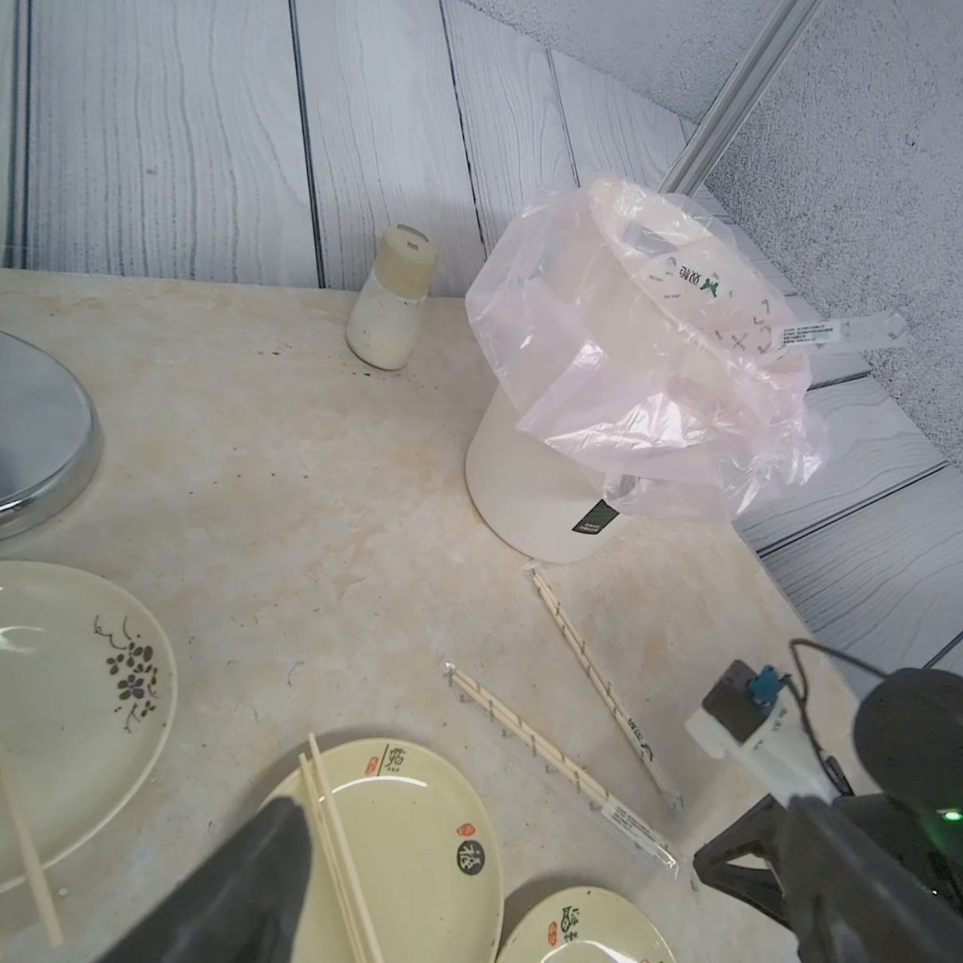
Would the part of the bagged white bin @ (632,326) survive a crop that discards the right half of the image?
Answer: No.
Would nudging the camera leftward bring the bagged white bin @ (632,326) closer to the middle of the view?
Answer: No.
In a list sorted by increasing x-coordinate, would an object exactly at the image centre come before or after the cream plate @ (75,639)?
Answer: After.
